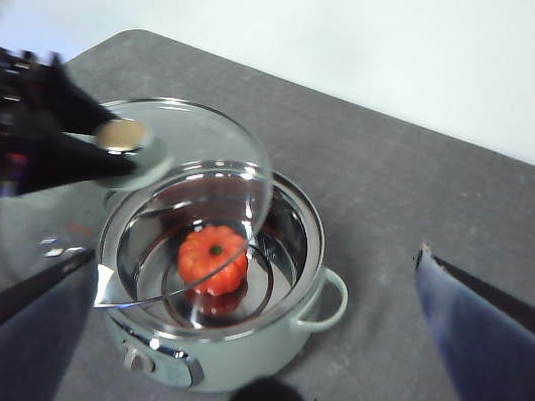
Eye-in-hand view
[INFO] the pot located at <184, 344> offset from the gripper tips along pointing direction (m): 0.207
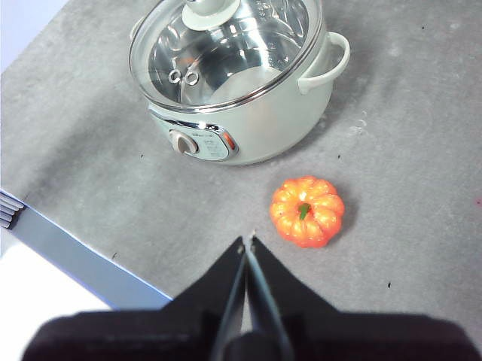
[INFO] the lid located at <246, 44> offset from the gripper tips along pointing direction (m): 0.424
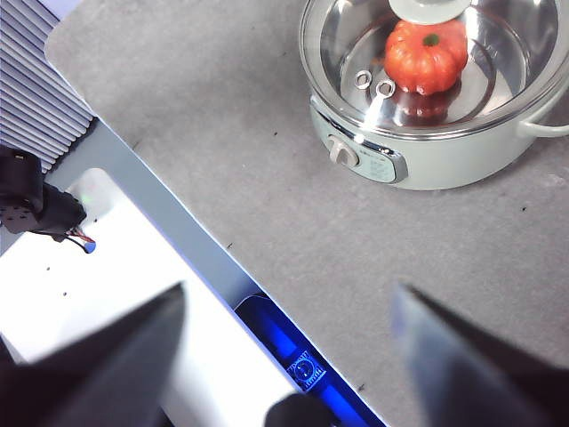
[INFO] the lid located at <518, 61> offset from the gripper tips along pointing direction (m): 0.322
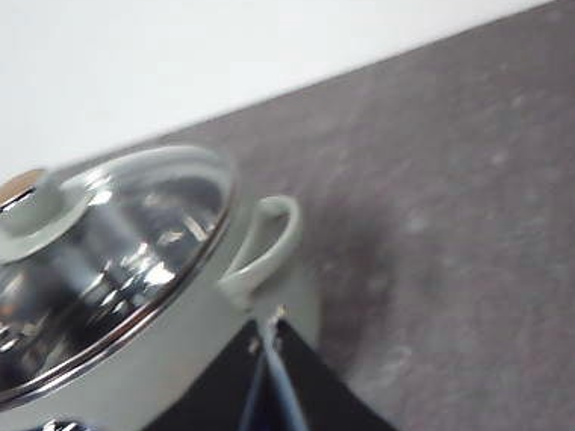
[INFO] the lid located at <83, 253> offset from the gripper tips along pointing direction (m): 0.289
